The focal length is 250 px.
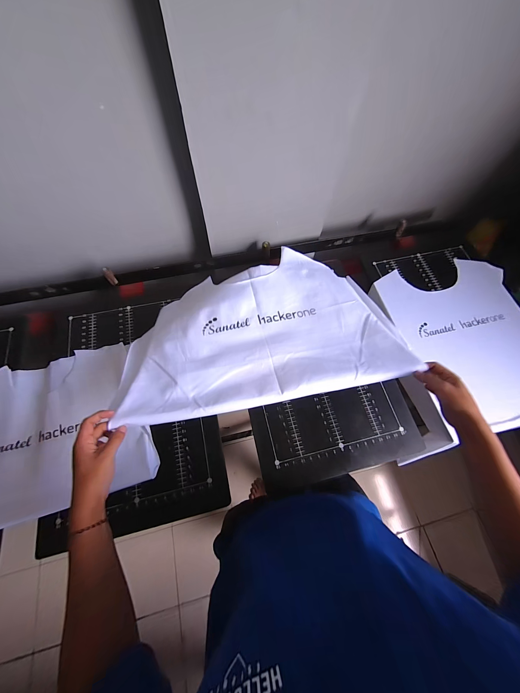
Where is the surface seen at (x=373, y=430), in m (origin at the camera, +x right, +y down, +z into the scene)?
(0.285, 0.211, 0.630)

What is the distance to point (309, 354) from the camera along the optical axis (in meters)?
0.560

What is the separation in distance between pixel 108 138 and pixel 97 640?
40.40 inches

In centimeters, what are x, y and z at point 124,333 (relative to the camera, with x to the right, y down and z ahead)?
(-38.9, -3.7, 72.0)

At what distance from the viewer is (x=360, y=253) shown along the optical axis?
87.3 cm

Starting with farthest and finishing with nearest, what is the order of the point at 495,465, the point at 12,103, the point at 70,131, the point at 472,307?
1. the point at 472,307
2. the point at 70,131
3. the point at 12,103
4. the point at 495,465

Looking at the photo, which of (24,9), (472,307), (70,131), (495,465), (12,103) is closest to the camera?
(495,465)

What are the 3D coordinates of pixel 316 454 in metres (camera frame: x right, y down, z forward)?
(0.135, 0.258, 0.601)

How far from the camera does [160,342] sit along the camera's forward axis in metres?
0.581

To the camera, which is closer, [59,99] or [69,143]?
[59,99]

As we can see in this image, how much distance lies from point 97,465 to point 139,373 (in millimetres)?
189

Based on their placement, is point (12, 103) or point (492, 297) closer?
point (12, 103)

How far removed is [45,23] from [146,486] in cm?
99.6

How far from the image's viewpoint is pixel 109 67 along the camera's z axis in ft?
1.882

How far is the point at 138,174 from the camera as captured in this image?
75.2 cm

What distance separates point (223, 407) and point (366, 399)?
1.307 feet

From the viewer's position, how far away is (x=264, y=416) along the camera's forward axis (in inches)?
24.72

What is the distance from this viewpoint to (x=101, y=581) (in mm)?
351

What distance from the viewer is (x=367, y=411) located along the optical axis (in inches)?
25.48

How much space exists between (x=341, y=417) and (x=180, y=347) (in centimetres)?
42.8

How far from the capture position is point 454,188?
1.118m

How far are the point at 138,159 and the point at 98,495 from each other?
0.849 metres
